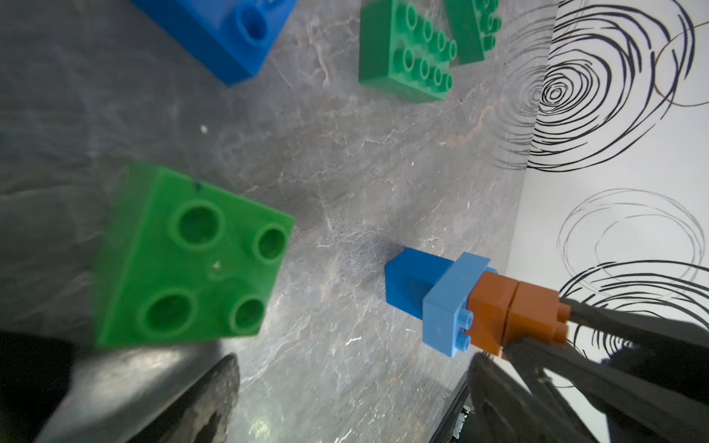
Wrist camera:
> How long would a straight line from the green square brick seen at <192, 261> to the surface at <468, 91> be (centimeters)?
26.1 centimeters.
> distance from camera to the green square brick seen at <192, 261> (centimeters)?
5.0 centimeters.
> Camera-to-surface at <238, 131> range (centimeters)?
8.9 centimeters.
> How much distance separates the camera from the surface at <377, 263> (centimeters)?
17.2 centimeters.
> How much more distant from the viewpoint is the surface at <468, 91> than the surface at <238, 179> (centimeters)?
14.0 centimeters.
